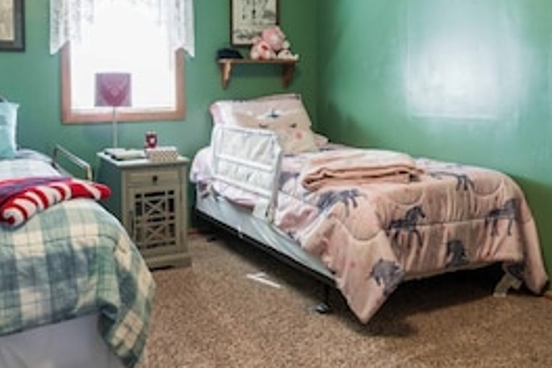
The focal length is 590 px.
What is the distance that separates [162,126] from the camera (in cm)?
407

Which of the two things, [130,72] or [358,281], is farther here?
[130,72]

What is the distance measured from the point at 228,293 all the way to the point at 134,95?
1.64 meters

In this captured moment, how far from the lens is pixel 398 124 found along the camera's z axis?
3.78 metres

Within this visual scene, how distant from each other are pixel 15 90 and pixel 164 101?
37.0 inches

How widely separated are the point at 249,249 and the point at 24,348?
1981mm

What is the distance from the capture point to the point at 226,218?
3718 mm

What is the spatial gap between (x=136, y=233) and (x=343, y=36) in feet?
6.61

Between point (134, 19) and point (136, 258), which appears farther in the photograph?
point (134, 19)

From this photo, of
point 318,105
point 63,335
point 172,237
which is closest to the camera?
point 63,335

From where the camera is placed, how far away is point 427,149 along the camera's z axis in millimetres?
3573

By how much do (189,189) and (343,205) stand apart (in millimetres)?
1785

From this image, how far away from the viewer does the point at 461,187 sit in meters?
2.79

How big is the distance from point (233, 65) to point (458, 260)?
2231 millimetres

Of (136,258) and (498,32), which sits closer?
(136,258)

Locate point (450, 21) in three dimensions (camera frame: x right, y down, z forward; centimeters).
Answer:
(101, -95, 328)

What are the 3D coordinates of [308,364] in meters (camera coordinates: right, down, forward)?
(0.13, 0.66, 2.33)

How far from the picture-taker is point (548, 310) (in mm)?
2812

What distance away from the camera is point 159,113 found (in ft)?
13.3

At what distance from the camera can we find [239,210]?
11.5 feet

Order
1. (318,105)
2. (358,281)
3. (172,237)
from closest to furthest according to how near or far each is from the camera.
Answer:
(358,281), (172,237), (318,105)

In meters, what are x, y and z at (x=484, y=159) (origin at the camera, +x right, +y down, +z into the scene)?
(1.14, -0.14, 3.20)

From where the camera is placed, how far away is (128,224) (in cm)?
341
